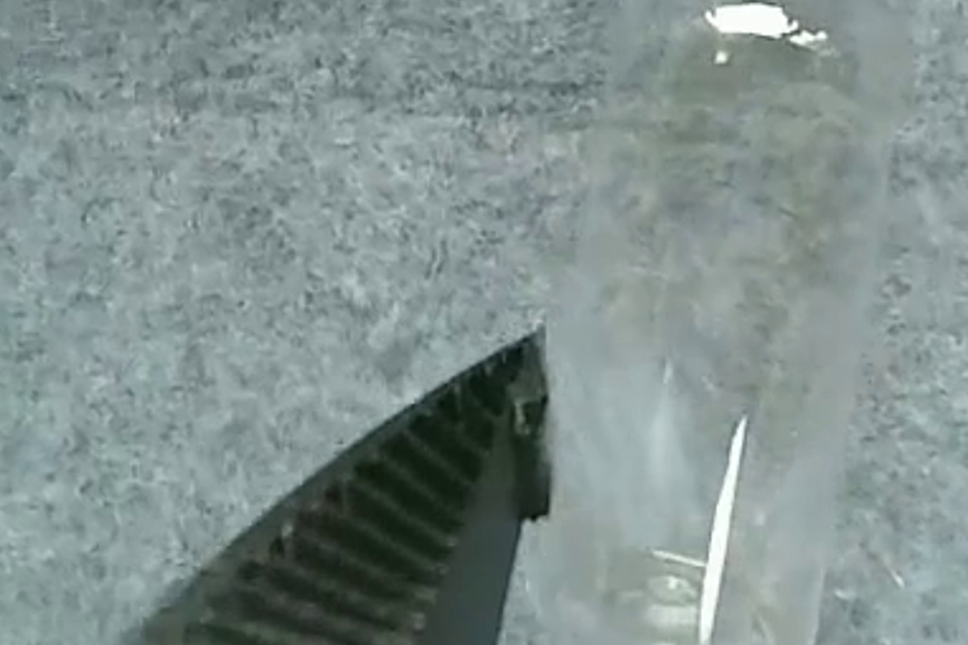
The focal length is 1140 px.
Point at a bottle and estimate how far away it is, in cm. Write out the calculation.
Pixel: (707, 316)
Edges: (578, 221), (877, 272)
Apparent size = √((877 - 578)² + (272 - 221)²) = 303 px
Real size ≈ 4.8 cm
Distance = focal length · real size / apparent size = 1140 · 4.8 / 303 = 18.1 cm
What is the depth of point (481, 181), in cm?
19.2
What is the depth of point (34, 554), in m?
0.21
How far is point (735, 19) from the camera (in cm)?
18.2
